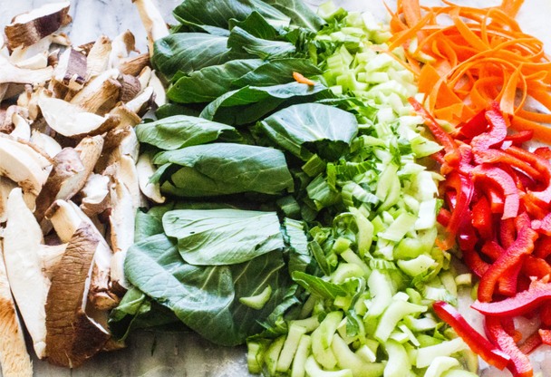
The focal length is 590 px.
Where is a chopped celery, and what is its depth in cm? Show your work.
Position in the image: (290, 347)
Edges: (280, 371), (298, 325)
Size in pixels = √((298 − 280)² + (371 − 325)²) = 49 px
Real size ≈ 2.7 cm
Depth = focal length × real size / size in pixels = 590 × 2.7 / 49 = 32.5 cm
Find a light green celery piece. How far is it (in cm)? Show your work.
Position in the image: (395, 317)
Edges: (374, 334), (412, 304)
Size in pixels = √((412 − 374)² + (334 − 304)²) = 48 px
Real size ≈ 2.7 cm
Depth = focal length × real size / size in pixels = 590 × 2.7 / 48 = 33.2 cm
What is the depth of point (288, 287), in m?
0.340
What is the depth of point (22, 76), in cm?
42.2
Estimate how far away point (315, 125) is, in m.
0.363
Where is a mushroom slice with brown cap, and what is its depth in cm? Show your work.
Position in the image: (72, 304)
Edges: (69, 365), (82, 222)
Size in pixels = √((82 − 69)² + (365 − 222)²) = 144 px
Real size ≈ 7.7 cm
Depth = focal length × real size / size in pixels = 590 × 7.7 / 144 = 31.5 cm
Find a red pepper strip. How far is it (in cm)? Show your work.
Position in the image: (459, 207)
Edges: (447, 249), (463, 176)
Size in pixels = √((463 − 447)² + (249 − 176)²) = 75 px
Real size ≈ 4.7 cm
Depth = focal length × real size / size in pixels = 590 × 4.7 / 75 = 37.0 cm
